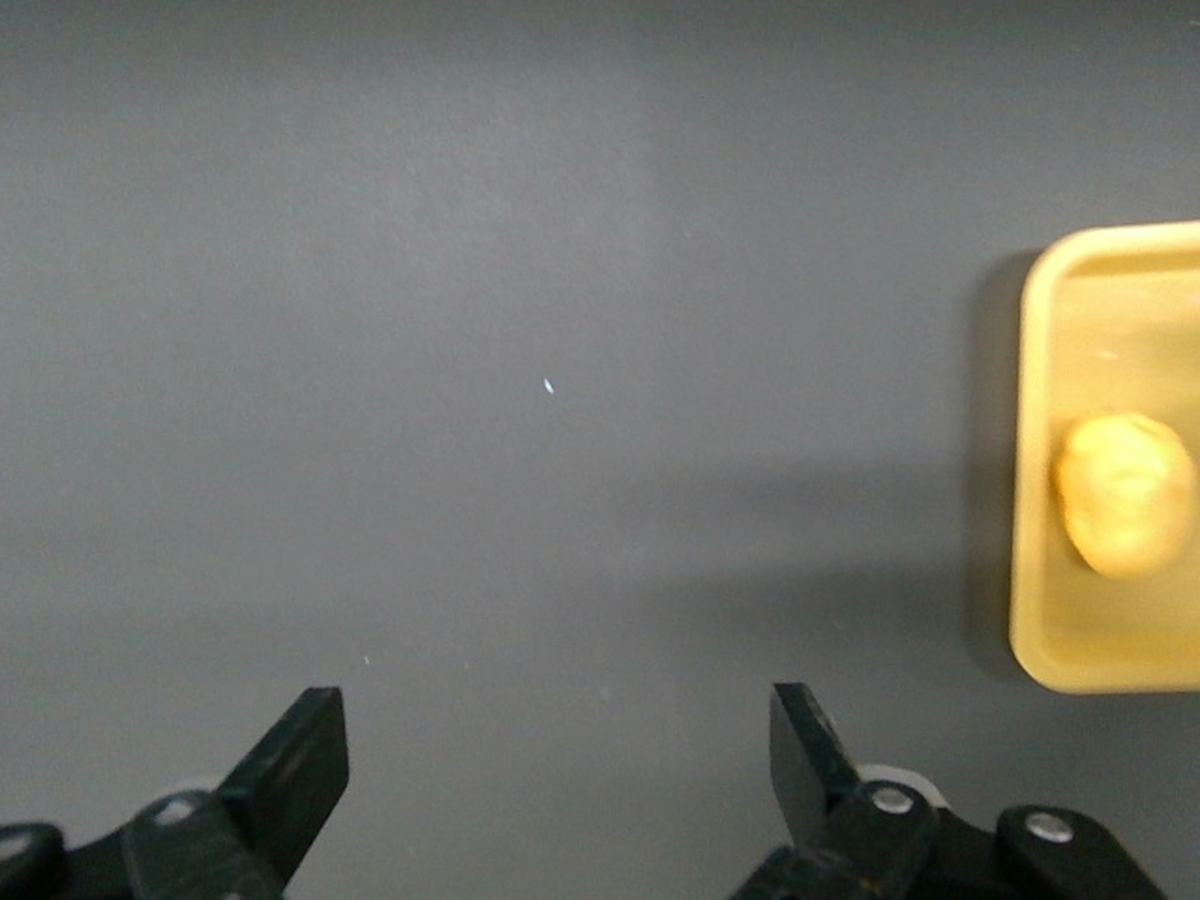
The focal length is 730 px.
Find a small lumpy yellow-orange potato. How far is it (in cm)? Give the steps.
Location: (1122, 469)
Edges: (1125, 413), (1125, 578)
Size in pixels = 578 - 413 = 165 px
Actual size ≈ 8.8 cm
Distance from the camera = focal length · actual size / size in pixels = 730 · 8.8 / 165 = 38.9 cm
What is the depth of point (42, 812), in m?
0.519
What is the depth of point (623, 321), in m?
0.431
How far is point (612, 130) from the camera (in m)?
0.413
